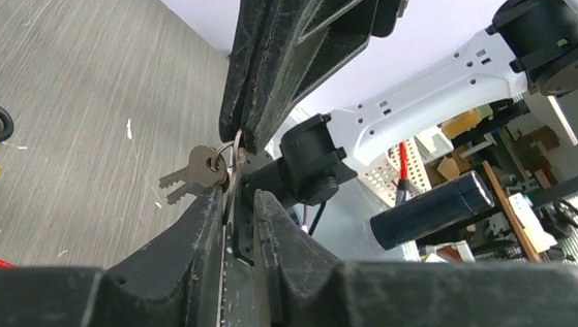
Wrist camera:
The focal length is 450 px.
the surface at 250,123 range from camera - 13.1 centimeters
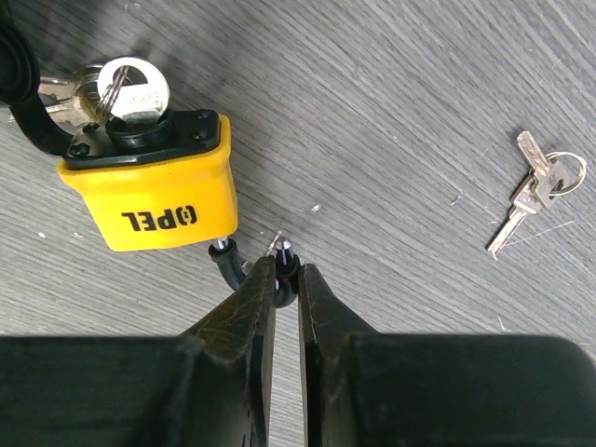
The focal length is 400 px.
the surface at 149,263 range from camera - 16.0 centimeters
